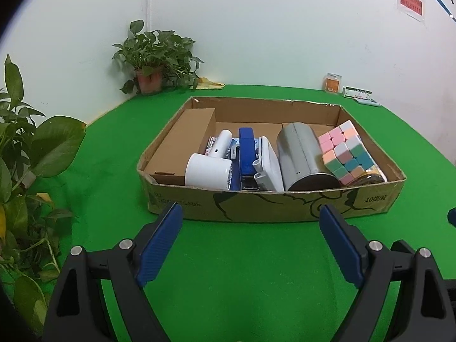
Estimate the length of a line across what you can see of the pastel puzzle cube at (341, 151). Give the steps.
Real size ≈ 2.7 cm
Endpoints: (337, 144), (347, 162)
Size in pixels = sqrt((347 - 337)^2 + (162 - 144)^2) = 21 px
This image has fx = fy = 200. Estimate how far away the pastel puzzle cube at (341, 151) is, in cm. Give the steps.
Depth = focal length * real size / size in pixels = 200 * 2.7 / 21 = 25.7 cm
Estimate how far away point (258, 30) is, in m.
0.895
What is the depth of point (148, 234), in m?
0.082
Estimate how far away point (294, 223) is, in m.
0.288
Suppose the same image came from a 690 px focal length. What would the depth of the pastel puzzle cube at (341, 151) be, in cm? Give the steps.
Depth = focal length * real size / size in pixels = 690 * 2.7 / 21 = 88.7 cm
